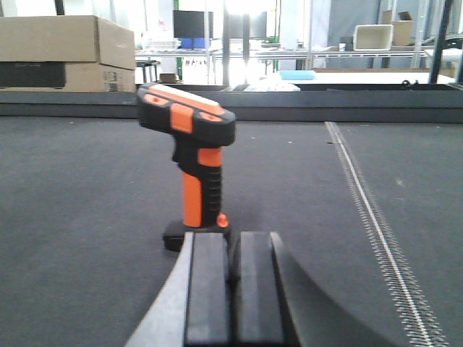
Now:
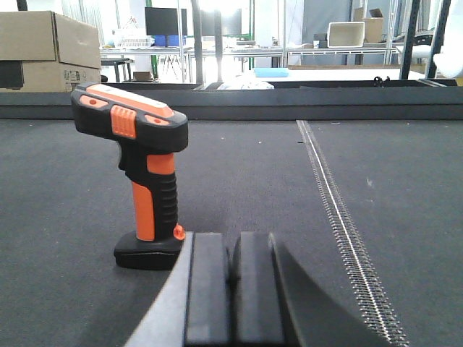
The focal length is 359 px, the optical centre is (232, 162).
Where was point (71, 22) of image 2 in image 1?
[111, 26]
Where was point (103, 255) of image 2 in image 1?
[152, 239]
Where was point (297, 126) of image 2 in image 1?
[326, 127]
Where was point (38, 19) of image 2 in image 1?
[82, 23]
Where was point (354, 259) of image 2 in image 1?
[386, 250]
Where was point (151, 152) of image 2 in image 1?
[203, 145]
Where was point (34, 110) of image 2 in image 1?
[75, 108]
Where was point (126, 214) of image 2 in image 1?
[168, 204]
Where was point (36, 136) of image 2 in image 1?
[78, 132]
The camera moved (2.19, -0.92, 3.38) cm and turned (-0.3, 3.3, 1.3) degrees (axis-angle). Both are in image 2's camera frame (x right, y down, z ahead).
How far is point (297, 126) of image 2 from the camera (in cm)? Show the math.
Same point in image 1: (326, 127)
Lens distortion: small
Corrected for the turn = (326, 127) rotated by (0.3, -3.3, -1.3) degrees = (303, 124)
Parallax in x = 303 - 297 = 6 px, too small to triangulate
Depth: about 90.9 cm
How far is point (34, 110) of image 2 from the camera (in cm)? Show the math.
Same point in image 1: (75, 108)
Lens distortion: small
Corrected for the turn = (75, 108) rotated by (0.3, -3.3, -1.3) degrees = (48, 108)
Parallax in x = 48 - 34 = 14 px
Pixels from centre = 48 - 232 = -184 px
Depth = (focal length * move right - pixels from centre * move ahead) / parallax = (359 * 2.19 - (-184) * 3.38) / 14 = (786.21 - (-621.92)) / 14 = 1408.13 / 14 = 100.6 cm
